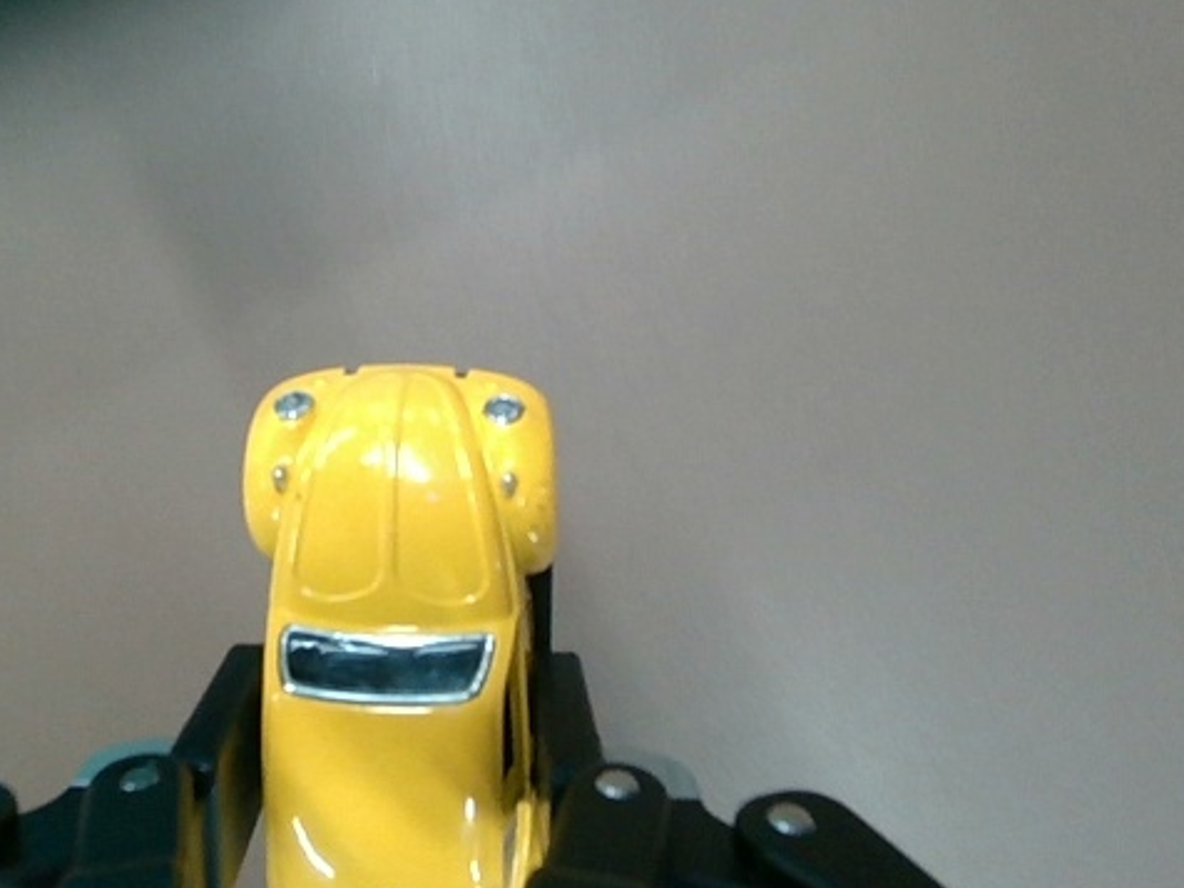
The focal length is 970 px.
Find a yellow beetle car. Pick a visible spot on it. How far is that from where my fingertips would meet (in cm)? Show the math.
Where the fingertips would meet: pixel (402, 738), depth: about 16.4 cm
Yellow beetle car: pixel (396, 481), depth: about 13.6 cm
Ahead = object depth - fingertip depth = 13.6 - 16.4 = -2.8 cm
Right of the fingertips: about 0.1 cm
Down from the fingertips: about -4.7 cm
Total distance = sqrt(ahead^2 + right^2 + down^2) = sqrt((-2.8)^2 + 0.1^2 + (-4.7)^2) = 5.5 cm
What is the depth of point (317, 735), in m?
0.133
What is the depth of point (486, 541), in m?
0.136
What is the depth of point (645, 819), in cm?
11.1
